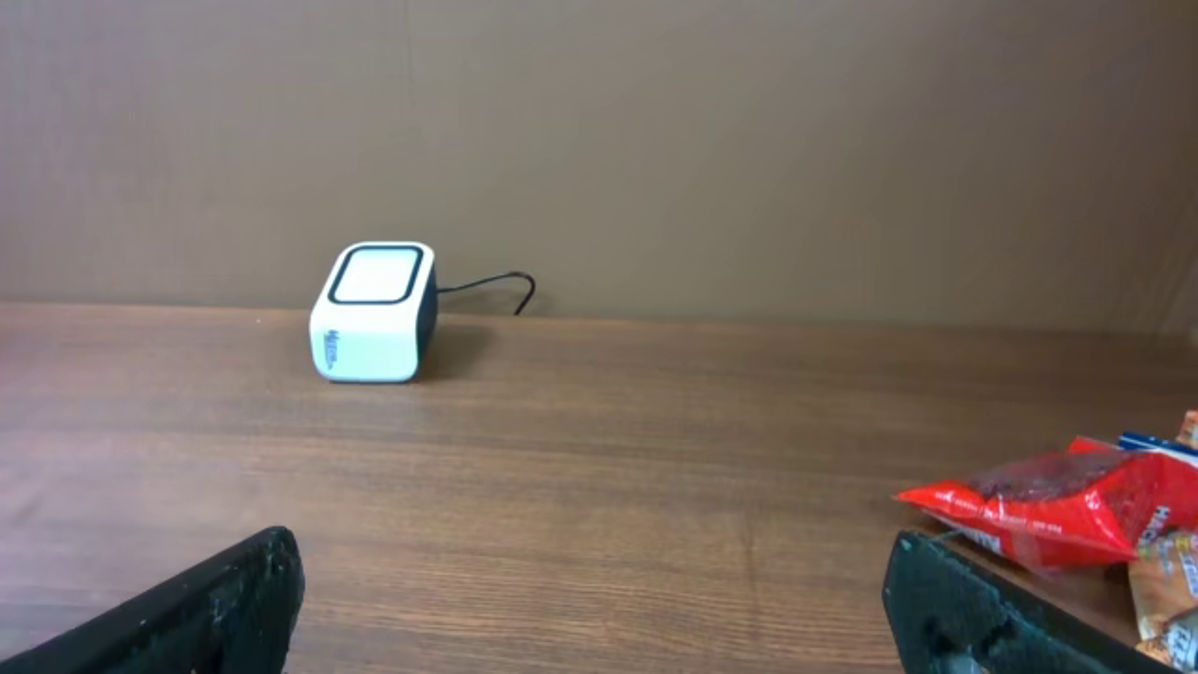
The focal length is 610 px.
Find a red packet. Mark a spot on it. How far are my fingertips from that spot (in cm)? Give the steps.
Where the fingertips would meet: pixel (591, 558), depth ≈ 9.5 cm
Red packet: pixel (1075, 506), depth ≈ 31.0 cm
Ahead = object depth − fingertip depth = 31.0 − 9.5 = 21.5 cm
Right of the fingertips ≈ 24.9 cm
Down from the fingertips ≈ 5.3 cm
Distance = √(ahead² + right² + down²) = √(21.5² + 24.9² + 5.3²) = 33.3 cm
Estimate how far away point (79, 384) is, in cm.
50.8
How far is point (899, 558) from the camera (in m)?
0.091
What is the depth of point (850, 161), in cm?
55.8
